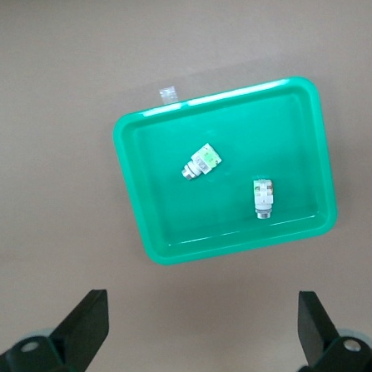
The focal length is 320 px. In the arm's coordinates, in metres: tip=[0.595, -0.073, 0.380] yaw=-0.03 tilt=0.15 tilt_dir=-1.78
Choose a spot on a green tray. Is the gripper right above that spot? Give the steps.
Green tray: at (289, 130)
Going straight down, the gripper lands at: (224, 159)
Error right in the picture ≈ 0.109 m
Error up in the picture ≈ 0.045 m
Picture right, in the arm's axes = (cos(yaw), sin(yaw)) = (cos(-0.03), sin(-0.03)) = (1.000, -0.030)
Picture up, in the arm's axes = (-sin(yaw), cos(yaw)) = (0.030, 1.000)
Move = error right × picture right + error up × picture up = 0.109 × (1.000, -0.030) + 0.045 × (0.030, 1.000) = (0.110, 0.042) m
New position = tip + move = (0.595, -0.073) + (0.110, 0.042) = (0.705, -0.031) m
Distance to move = √(0.110² + 0.042²) = 0.118 m
Lined up (within 0.02 m)? 0.118 ≥ 0.02, so no
